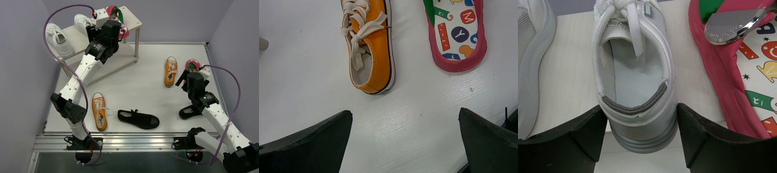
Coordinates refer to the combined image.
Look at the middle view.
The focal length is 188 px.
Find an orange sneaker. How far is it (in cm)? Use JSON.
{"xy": [369, 36], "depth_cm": 28.8}
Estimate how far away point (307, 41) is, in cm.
38.4
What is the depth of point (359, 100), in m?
0.340
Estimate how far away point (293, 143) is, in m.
0.082
